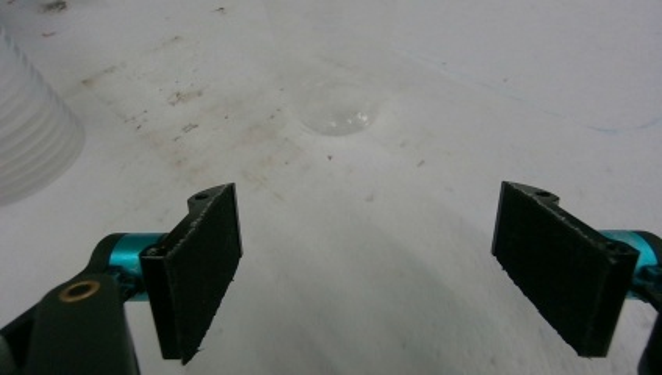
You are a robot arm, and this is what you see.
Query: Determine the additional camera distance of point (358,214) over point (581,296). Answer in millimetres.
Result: 79
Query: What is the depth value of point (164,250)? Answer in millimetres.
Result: 66
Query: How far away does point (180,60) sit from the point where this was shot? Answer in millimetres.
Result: 235
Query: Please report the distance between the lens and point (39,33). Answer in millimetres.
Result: 271
